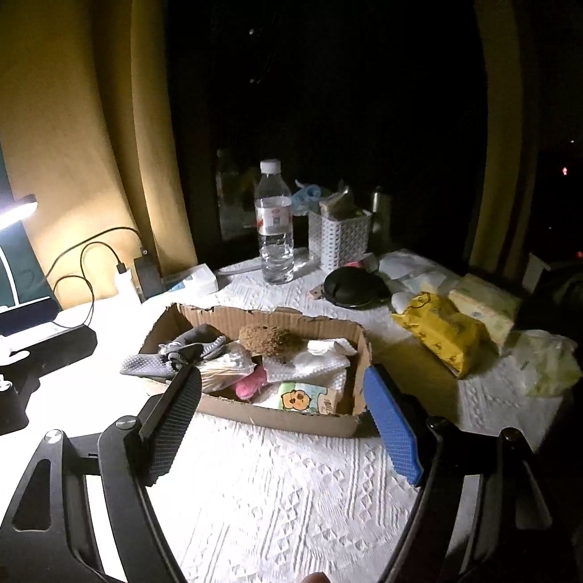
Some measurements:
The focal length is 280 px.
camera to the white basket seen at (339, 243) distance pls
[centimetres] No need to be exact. 50 cm
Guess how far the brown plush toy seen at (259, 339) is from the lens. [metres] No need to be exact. 0.30 m
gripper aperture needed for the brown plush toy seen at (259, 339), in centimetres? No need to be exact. 4 cm
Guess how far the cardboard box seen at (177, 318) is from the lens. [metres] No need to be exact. 0.37 m
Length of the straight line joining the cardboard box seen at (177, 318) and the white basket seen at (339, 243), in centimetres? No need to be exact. 31 cm
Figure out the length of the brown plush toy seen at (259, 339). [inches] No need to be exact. 3 in
